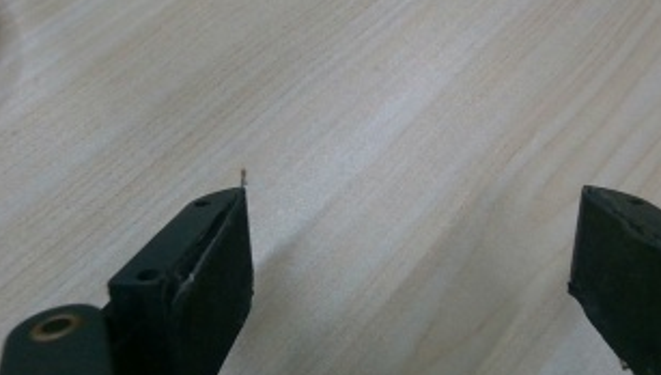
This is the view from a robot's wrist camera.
1. How far does the bare table at [481, 85] lie from the point of view of this shot?
137 mm
2. How far does pixel [287, 37] lie from the point of view of this shot?
145 mm
3. How far does pixel [41, 255] lie from the point of view of this shot?
122 mm
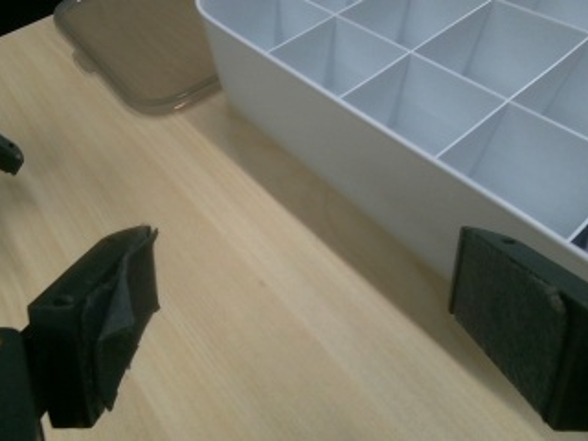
4. How far does pixel [8, 79] lie from the point of view of this shot?
335 mm
5. How far does the lid at [133, 46] lie from the point of view of this shot?
351 mm
6. How far does pixel [56, 333] lie from the point of view of this shot?
60 mm
